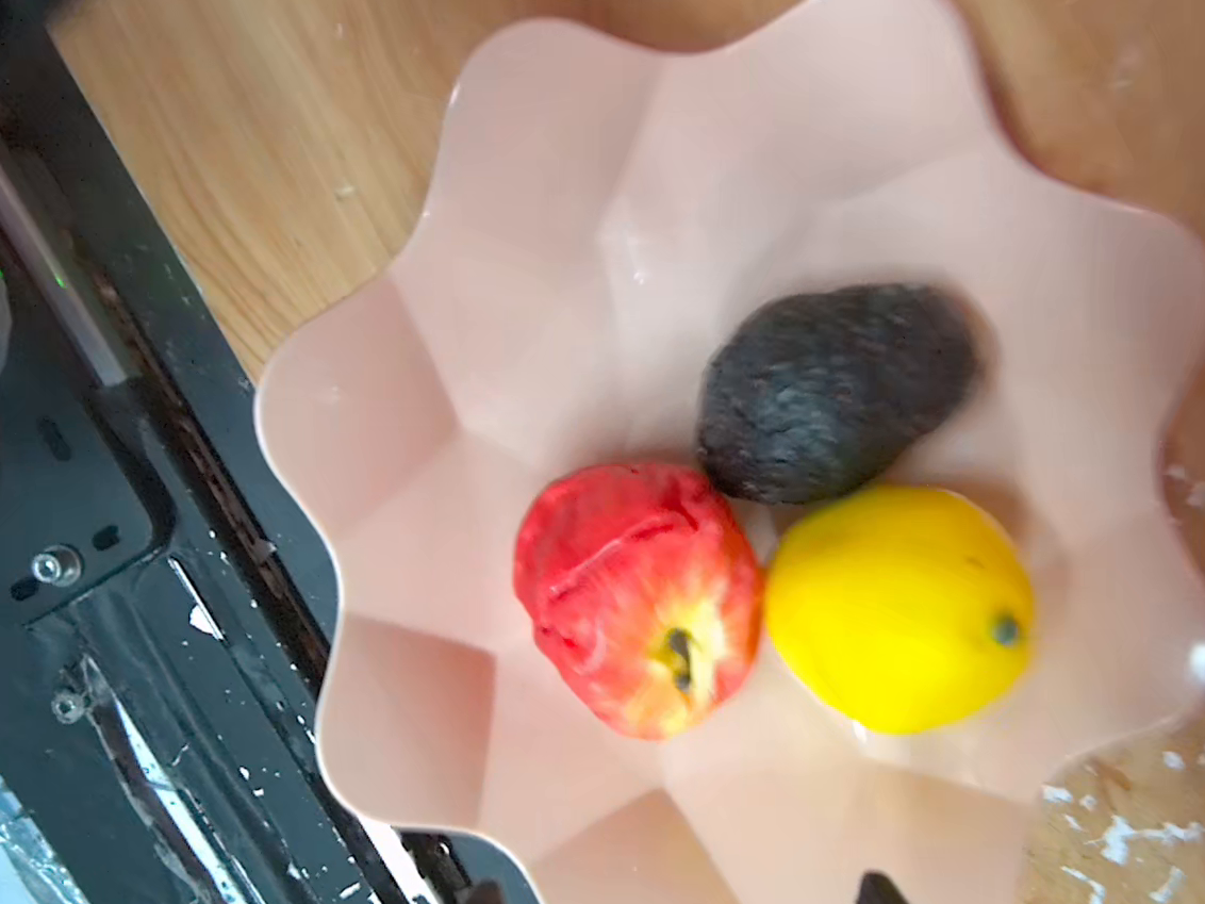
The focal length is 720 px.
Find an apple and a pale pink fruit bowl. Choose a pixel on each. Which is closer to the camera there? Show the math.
Apple: pixel (639, 586), depth ≈ 17.7 cm
Pale pink fruit bowl: pixel (654, 191), depth ≈ 20.7 cm
Compare the depths: 17.7 < 20.7
Answer: apple
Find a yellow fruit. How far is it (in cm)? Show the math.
Location: (894, 586)
Edges: (788, 663), (1016, 553)
Span in the image = sqrt((1016 - 788)^2 + (663 - 553)^2) = 253 px
Actual span ≈ 6.2 cm
Distance from the camera = focal length * actual span / span in the image = 720 * 6.2 / 253 = 17.6 cm
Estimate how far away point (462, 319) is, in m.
0.20
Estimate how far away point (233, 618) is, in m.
0.26
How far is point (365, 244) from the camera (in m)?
0.24
